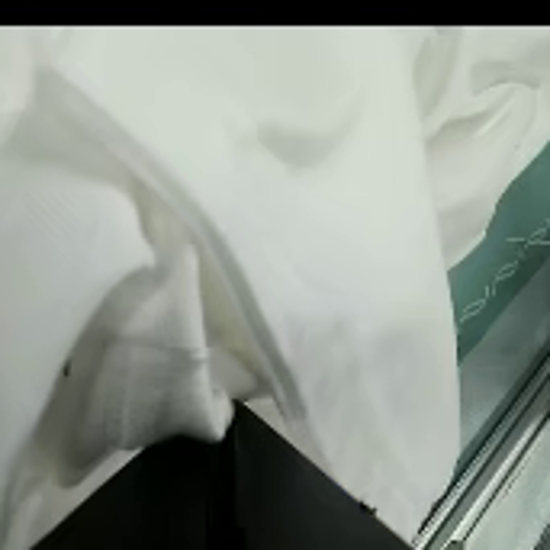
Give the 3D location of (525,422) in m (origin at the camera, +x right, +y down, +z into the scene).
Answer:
(0.135, 0.080, 0.421)

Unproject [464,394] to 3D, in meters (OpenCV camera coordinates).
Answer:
(0.093, 0.058, 0.381)

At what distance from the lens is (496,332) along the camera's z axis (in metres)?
0.399

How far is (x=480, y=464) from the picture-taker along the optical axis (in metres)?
0.394

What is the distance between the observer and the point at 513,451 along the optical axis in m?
0.409

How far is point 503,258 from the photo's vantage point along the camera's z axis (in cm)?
39.5

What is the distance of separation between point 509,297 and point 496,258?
0.028 m

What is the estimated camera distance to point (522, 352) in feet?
1.391

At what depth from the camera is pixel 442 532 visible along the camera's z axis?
14.27 inches

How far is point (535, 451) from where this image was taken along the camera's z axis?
42.8 cm

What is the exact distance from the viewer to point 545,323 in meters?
0.442

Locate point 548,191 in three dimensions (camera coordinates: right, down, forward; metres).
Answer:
(0.146, -0.045, 0.423)

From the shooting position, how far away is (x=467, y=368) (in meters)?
0.381
